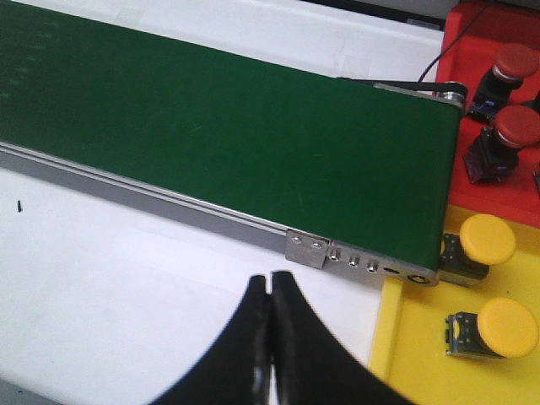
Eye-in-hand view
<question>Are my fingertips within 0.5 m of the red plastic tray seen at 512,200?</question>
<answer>Yes.</answer>
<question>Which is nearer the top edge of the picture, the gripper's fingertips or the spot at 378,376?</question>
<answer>The gripper's fingertips.</answer>
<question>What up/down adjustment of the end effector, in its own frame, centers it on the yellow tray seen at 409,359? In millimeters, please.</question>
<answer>down 170</answer>
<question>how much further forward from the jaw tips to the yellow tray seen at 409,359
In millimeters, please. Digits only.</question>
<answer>169</answer>
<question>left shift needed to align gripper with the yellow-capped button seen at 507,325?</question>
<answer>No.</answer>
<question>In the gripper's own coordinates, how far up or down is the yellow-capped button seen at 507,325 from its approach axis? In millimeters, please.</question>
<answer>down 104</answer>
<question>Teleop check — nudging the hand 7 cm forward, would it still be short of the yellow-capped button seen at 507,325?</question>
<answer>Yes.</answer>
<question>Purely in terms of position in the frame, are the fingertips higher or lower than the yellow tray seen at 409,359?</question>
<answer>Higher.</answer>
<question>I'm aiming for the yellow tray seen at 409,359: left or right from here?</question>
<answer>right</answer>
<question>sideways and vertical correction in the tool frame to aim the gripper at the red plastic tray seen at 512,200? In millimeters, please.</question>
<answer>right 223 / down 73</answer>
